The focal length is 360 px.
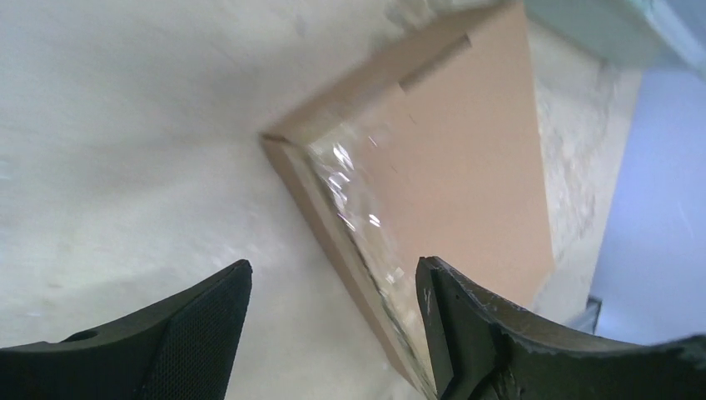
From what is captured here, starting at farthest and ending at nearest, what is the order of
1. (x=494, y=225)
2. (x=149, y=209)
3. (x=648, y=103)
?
(x=648, y=103)
(x=494, y=225)
(x=149, y=209)

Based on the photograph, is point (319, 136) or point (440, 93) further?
point (440, 93)

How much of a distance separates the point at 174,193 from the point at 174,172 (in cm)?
1.1

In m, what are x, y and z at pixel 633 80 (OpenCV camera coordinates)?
(0.430, -0.192, 0.554)

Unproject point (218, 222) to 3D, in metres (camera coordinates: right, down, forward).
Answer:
(-0.081, 0.011, 0.205)

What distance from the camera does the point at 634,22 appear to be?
272 millimetres

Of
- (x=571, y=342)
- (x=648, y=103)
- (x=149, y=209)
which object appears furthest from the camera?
(x=648, y=103)

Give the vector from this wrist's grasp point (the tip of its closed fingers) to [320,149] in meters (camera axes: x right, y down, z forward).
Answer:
(-0.009, -0.049, 0.016)

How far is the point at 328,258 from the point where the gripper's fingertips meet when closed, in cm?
11.2

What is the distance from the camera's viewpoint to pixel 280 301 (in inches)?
9.60

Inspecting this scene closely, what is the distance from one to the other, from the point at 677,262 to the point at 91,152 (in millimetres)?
808

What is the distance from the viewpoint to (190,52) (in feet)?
0.58

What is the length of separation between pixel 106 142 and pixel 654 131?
0.78m

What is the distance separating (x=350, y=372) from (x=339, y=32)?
26.6 centimetres

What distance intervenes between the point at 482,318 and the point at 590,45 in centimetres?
43.6

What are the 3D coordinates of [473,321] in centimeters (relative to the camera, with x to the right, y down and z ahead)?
(2.8, 2.9, 8.7)

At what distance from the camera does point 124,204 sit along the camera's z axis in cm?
17.4

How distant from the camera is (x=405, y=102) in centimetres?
18.9

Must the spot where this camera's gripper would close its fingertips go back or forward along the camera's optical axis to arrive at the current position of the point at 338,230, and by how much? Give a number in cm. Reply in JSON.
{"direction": "forward", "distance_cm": 4.9}

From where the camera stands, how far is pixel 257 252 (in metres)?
0.23

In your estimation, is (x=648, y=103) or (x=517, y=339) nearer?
(x=517, y=339)

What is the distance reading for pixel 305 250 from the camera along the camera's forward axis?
0.810 feet

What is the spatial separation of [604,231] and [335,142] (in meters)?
0.66

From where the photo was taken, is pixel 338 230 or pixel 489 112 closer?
pixel 338 230

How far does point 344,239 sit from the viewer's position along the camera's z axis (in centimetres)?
20.2

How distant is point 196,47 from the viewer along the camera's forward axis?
0.583ft

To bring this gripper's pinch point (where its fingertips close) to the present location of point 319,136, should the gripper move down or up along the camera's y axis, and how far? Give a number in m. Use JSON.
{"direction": "up", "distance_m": 0.055}
